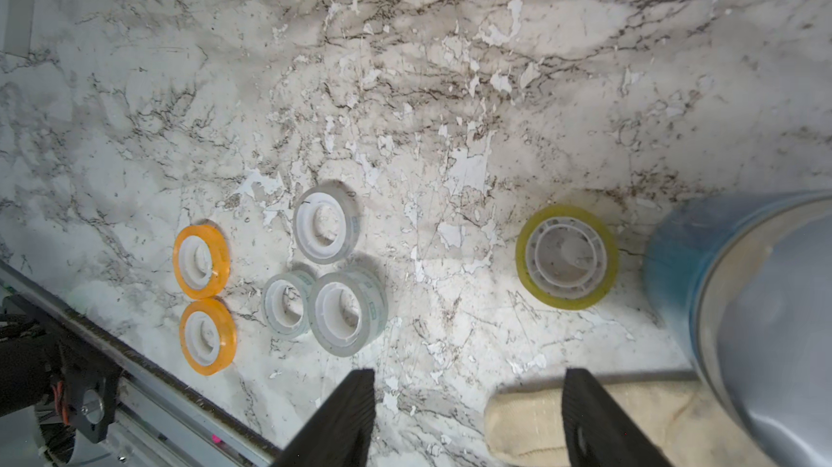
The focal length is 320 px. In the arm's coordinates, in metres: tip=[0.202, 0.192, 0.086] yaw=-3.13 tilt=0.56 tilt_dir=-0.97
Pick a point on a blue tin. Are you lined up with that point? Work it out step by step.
Blue tin: at (793, 321)
Where the gripper would land: (512, 309)
Error right in the image ~ 0.077 m
Error up in the image ~ 0.027 m (measured in the arm's xy plane; from this camera angle, the point appears below the landing spot)
Image right, in the arm's axes = (cos(yaw), sin(yaw)) = (cos(-3.13), sin(-3.13)) = (-1.000, -0.012)
Image up, in the arm's axes = (-sin(yaw), cos(yaw)) = (0.012, -1.000)
Move = error right * image right + error up * image up = 0.077 * (-1.000, -0.012) + 0.027 * (0.012, -1.000) = (-0.077, -0.028) m
Target = tip + move = (0.202, 0.192) + (-0.077, -0.028) = (0.125, 0.164) m
Distance to move = sqrt((-0.077)**2 + (-0.028)**2) = 0.082 m
Lined up (within 0.02 m)? 0.082 >= 0.02, so no
